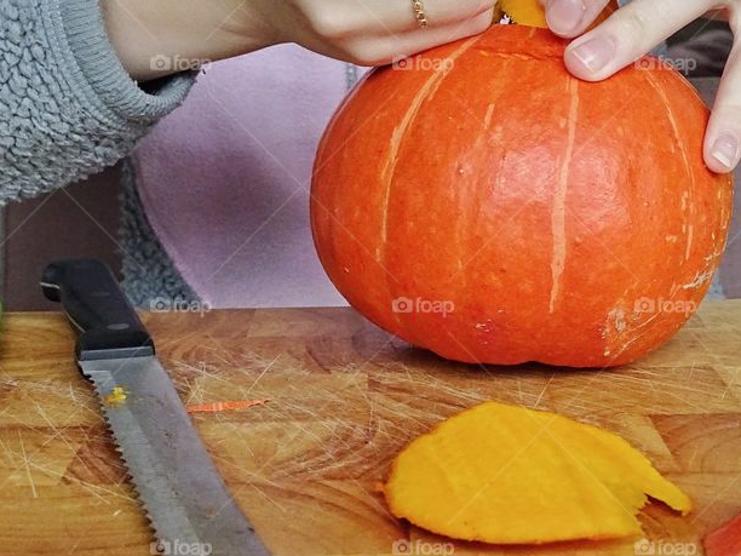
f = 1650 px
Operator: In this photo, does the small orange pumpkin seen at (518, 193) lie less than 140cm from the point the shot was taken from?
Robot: yes
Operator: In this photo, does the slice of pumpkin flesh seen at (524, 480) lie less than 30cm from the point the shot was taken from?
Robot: no
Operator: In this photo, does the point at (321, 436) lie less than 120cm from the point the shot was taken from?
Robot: yes
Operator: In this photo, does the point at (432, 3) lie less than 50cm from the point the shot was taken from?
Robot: no
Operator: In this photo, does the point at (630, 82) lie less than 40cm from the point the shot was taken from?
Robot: no
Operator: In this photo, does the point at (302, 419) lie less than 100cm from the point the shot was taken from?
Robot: yes
